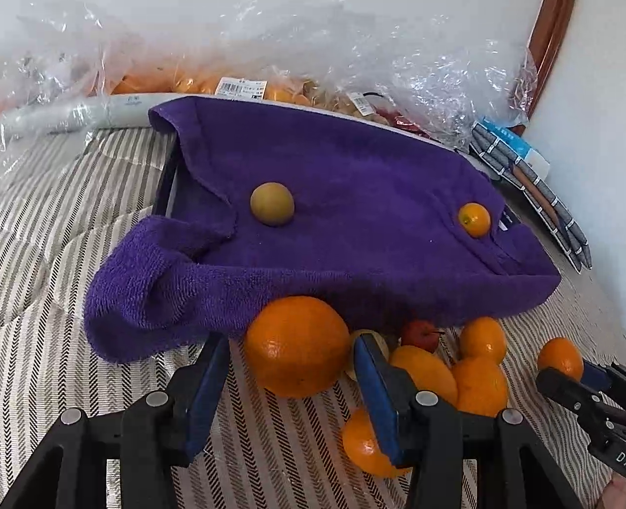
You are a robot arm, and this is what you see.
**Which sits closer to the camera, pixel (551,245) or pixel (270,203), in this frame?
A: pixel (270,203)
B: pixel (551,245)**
A

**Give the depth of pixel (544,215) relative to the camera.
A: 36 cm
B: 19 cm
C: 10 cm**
A

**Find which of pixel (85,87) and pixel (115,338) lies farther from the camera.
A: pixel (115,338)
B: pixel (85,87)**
B

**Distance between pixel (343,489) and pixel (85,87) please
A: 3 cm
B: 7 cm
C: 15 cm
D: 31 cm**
D

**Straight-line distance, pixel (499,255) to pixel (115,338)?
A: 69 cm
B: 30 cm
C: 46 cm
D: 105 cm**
B

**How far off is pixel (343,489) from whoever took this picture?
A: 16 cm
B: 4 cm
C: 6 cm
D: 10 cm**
D

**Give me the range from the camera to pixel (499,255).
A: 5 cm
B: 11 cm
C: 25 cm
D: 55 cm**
C

